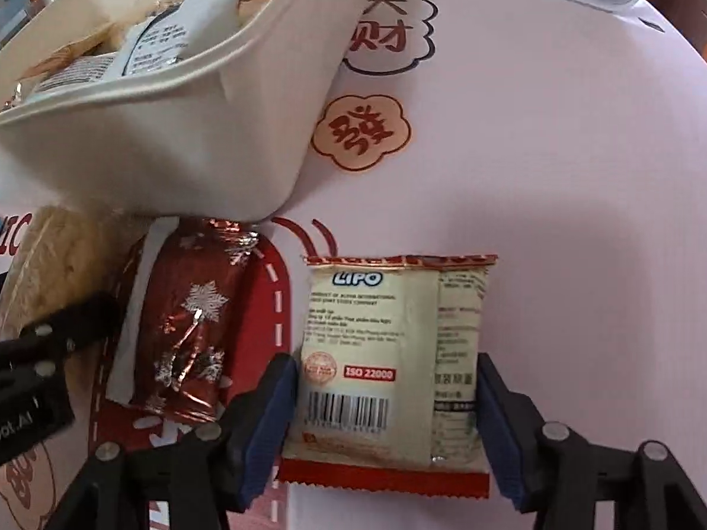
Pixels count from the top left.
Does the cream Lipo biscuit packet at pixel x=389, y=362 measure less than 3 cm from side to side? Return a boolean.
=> false
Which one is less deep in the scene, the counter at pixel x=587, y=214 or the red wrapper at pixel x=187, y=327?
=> In this photo, of the counter at pixel x=587, y=214 and the red wrapper at pixel x=187, y=327, the one closer to the camera is the red wrapper.
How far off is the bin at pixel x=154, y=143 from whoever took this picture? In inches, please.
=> From the viewpoint of this photo, the bin at pixel x=154, y=143 is 3.7 in away.
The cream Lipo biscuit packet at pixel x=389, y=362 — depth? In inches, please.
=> The distance from the camera to the cream Lipo biscuit packet at pixel x=389, y=362 is 4.4 in.
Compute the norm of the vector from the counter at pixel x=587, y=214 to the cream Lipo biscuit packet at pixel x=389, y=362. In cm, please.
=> The real-world distance between the counter at pixel x=587, y=214 and the cream Lipo biscuit packet at pixel x=389, y=362 is approximately 12.1 cm.
